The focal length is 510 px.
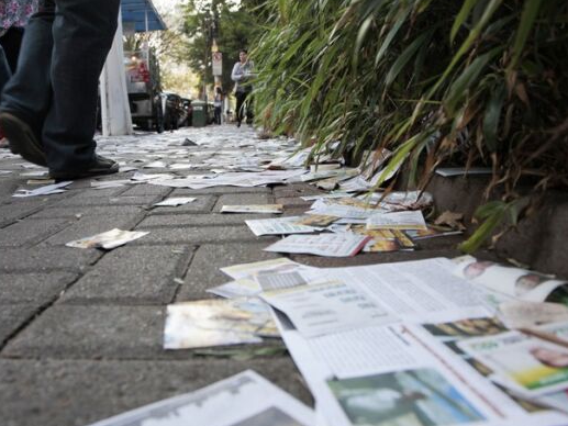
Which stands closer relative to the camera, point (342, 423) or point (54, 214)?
point (342, 423)

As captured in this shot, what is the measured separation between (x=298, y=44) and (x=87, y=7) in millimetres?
1051

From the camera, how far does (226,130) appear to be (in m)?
10.1

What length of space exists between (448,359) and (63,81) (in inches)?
78.5

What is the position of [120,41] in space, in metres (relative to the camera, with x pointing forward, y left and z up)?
(6.79, 2.24, 2.36)

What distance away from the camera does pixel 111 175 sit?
264 centimetres

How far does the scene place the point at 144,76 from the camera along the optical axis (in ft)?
29.3

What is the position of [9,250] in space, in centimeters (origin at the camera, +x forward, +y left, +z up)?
(128, 71, -10)

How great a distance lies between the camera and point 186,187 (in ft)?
7.45

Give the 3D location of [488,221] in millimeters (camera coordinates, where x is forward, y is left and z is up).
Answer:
(1000, -378, -14)

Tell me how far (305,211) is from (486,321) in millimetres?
909

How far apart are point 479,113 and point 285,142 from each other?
3848mm

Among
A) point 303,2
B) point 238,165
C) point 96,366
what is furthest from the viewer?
point 238,165

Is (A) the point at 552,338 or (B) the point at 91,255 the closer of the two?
(A) the point at 552,338

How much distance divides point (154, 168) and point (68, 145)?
722mm

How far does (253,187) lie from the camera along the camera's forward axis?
223 cm

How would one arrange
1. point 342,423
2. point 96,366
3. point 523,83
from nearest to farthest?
point 342,423 < point 96,366 < point 523,83

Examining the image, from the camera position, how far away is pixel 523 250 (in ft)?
3.50

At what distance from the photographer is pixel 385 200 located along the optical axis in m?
1.71

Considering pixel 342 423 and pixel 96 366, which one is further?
pixel 96 366

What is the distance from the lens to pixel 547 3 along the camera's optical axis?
2.75ft

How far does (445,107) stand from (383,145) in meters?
0.46

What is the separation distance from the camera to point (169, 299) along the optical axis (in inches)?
37.4
